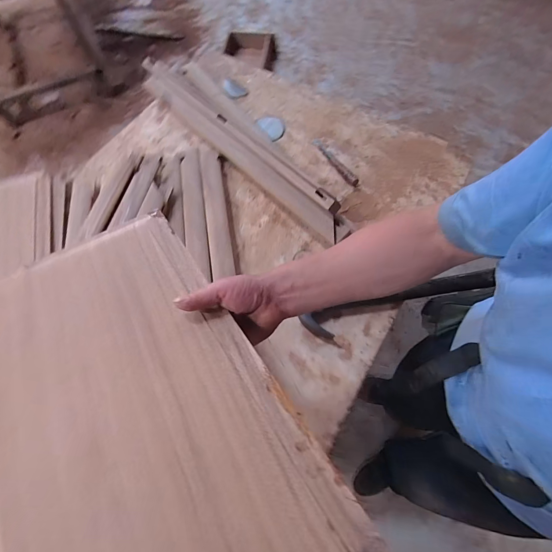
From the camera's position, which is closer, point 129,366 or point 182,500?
point 182,500

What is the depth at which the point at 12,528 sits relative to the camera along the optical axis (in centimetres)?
24.2

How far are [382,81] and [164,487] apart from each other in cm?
222.5

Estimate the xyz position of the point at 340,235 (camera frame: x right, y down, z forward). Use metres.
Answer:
(0.130, -0.081, 0.622)

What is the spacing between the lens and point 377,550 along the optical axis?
227 millimetres

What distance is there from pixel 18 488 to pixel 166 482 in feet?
0.399

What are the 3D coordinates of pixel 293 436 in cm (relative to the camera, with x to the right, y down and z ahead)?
(1.5, 14.3, 27.5)

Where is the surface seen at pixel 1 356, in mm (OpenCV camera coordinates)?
(-283, 84, 324)

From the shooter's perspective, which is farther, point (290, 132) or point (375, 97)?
point (375, 97)

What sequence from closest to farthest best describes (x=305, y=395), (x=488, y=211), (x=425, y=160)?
(x=488, y=211) → (x=305, y=395) → (x=425, y=160)

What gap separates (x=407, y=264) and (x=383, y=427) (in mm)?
984

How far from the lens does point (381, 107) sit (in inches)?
70.64

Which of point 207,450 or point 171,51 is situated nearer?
point 207,450

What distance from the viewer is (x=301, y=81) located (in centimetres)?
184.0

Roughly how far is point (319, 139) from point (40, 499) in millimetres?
826

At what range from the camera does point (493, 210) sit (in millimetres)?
282

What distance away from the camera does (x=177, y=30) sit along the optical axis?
2.154 meters

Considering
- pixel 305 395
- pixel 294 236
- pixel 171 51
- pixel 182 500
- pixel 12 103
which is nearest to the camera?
pixel 182 500

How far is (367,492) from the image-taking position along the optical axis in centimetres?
105.3

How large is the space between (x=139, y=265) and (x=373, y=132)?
0.681 metres

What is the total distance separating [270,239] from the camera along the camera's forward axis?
679mm

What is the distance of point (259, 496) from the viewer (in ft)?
0.809

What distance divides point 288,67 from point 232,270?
1799 mm
